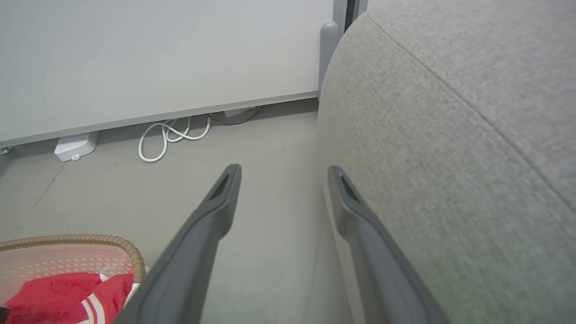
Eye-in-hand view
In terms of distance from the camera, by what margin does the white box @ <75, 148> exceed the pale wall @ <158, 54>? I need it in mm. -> The white box @ <75, 148> sits 122 millimetres further back.
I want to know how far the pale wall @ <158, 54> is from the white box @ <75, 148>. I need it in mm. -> That's roughly 378 millimetres.
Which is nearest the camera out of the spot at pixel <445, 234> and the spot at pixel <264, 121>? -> I'd say the spot at pixel <445, 234>.
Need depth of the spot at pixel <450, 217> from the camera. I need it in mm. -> That's 93 millimetres.
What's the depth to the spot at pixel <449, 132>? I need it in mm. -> 103 millimetres or so.
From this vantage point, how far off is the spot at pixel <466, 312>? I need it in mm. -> Estimated at 80 millimetres.
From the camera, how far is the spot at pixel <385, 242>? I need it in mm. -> It's 65 millimetres away.
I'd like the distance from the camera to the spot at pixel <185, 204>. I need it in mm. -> About 470 millimetres from the camera.
